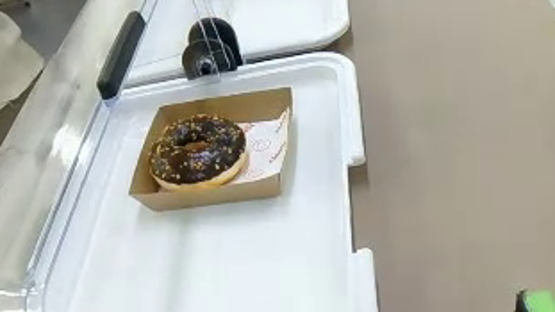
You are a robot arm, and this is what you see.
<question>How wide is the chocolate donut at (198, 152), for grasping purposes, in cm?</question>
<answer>9 cm</answer>
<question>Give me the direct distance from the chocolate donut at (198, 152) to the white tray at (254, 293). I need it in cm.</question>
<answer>They're about 16 cm apart.</answer>
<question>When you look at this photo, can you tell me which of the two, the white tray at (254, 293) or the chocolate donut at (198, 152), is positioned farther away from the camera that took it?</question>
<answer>The chocolate donut is more distant.</answer>
